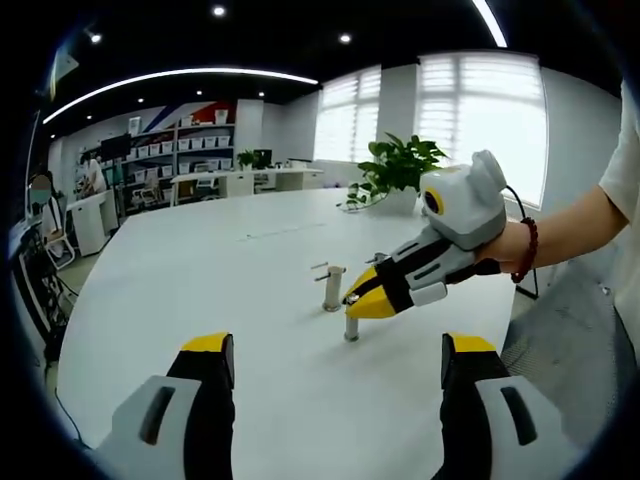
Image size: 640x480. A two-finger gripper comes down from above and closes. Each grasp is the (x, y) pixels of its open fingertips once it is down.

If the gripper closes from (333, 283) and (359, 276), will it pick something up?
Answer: No

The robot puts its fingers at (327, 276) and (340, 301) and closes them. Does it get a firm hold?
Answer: Yes

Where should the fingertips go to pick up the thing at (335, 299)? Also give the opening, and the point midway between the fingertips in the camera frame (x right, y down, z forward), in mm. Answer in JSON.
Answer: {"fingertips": [[321, 288], [349, 285]], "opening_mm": 42, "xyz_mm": [1, 61, 294]}

